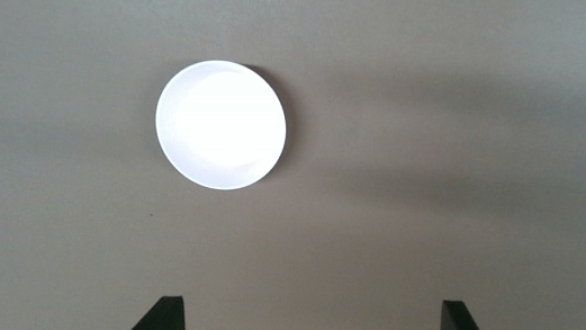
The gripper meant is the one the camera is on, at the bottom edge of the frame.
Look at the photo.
Input: Tell me whether the pink bowl at <221, 125> is left or right of the end effector.
Output: Left
Input: State the up/down offset of the pink bowl at <221, 125> from the gripper's pointing line in the end effector's frame.
Output: Up 73 mm
Input: Would a 200 mm advance of the TCP along its approach vector fall short of the pink bowl at <221, 125>?
Output: Yes
